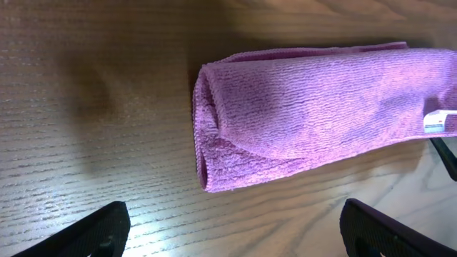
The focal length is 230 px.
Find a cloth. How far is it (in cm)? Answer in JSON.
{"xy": [298, 107], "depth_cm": 14.9}
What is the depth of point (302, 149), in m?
0.160
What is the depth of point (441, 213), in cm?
35.1
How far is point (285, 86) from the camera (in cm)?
14.6
